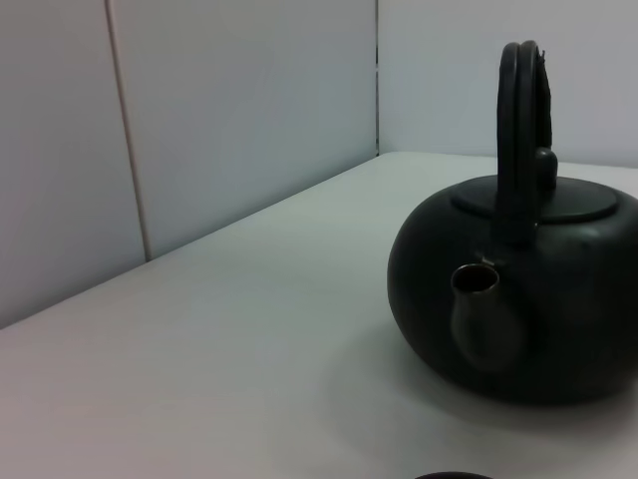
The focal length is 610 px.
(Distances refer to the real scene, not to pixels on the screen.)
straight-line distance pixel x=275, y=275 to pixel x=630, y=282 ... 9.6 in.
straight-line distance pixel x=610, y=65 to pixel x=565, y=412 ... 18.5 in.
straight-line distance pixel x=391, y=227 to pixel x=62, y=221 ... 10.2 in.
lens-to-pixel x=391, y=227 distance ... 20.3 in.
